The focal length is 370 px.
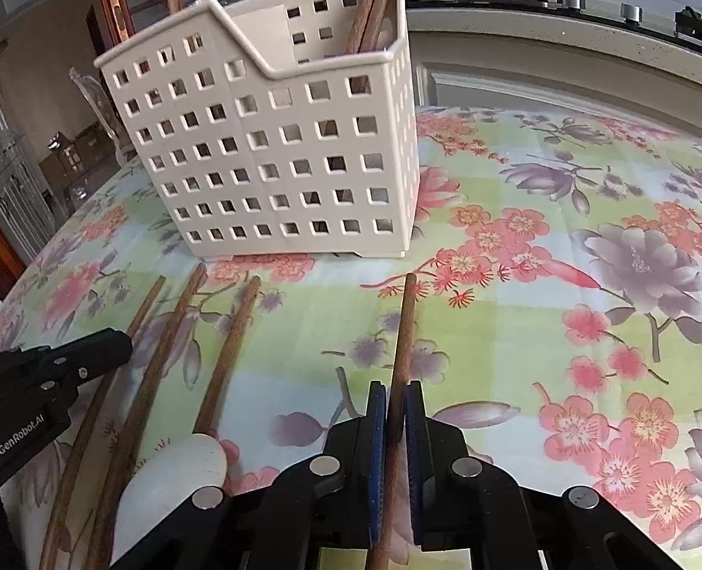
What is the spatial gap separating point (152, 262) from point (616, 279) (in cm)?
30.5

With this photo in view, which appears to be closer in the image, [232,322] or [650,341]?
[650,341]

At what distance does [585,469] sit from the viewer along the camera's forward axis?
10.3 centimetres

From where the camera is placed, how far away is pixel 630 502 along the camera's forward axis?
88 mm

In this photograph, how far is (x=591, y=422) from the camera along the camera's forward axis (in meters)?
0.11

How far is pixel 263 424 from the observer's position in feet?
0.48

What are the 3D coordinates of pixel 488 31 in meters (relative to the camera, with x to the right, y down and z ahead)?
(0.196, -0.394, 0.446)

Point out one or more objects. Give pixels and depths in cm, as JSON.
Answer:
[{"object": "white perforated utensil basket", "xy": [269, 145], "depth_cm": 16.1}]

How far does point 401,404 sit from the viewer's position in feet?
0.41

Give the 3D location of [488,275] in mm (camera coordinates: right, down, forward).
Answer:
(69, -5, 178)

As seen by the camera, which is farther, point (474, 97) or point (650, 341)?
point (474, 97)

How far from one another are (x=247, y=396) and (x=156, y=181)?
0.13 m

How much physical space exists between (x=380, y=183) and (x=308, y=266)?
0.07m

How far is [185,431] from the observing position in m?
0.15

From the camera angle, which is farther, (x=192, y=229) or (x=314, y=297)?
(x=192, y=229)

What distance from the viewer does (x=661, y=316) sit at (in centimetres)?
13.6

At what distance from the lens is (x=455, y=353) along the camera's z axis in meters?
0.15

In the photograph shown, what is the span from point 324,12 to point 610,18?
21.29 inches
